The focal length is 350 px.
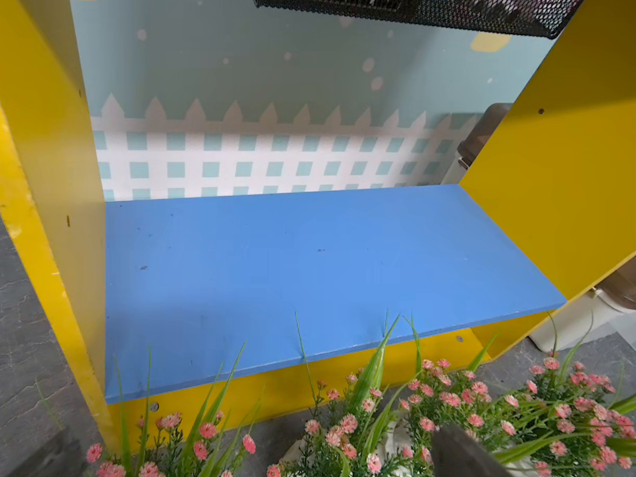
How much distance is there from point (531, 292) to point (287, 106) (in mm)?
414

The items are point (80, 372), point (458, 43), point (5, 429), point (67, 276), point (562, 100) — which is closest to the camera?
point (67, 276)

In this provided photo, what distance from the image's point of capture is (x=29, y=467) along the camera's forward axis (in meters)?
0.063

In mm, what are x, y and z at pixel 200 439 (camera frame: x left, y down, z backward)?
(78, 125, -216)

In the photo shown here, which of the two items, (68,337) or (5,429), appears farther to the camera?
(5,429)

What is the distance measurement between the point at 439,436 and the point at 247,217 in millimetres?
317

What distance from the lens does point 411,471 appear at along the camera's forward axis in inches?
9.54

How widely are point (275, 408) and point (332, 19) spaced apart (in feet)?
1.634

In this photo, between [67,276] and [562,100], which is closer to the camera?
[67,276]

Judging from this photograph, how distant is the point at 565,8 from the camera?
1.500 feet

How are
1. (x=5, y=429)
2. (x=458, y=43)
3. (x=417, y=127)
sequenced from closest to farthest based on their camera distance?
(x=5, y=429) < (x=458, y=43) < (x=417, y=127)

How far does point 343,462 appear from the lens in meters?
0.241

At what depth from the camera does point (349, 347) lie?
0.315 m

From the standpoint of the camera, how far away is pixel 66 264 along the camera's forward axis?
145mm

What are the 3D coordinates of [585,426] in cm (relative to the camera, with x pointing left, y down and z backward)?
(-21.3, 14.5, -32.4)

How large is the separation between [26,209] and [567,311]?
2.055 ft

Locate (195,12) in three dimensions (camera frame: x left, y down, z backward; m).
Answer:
(0.160, -0.272, -0.439)

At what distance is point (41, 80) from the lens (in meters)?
0.131

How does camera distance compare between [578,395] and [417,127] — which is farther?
[417,127]

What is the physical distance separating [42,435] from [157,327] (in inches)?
7.25

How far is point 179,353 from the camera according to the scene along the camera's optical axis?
0.258 meters

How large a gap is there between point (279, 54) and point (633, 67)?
0.388 meters

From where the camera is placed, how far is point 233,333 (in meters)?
0.286
